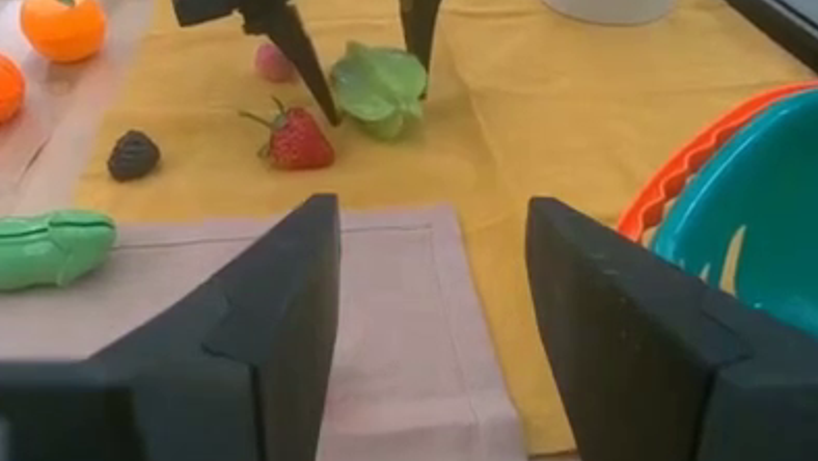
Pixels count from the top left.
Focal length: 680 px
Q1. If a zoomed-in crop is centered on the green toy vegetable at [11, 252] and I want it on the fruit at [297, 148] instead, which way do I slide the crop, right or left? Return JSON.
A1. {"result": "right"}

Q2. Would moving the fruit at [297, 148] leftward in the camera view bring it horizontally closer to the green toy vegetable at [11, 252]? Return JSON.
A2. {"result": "yes"}

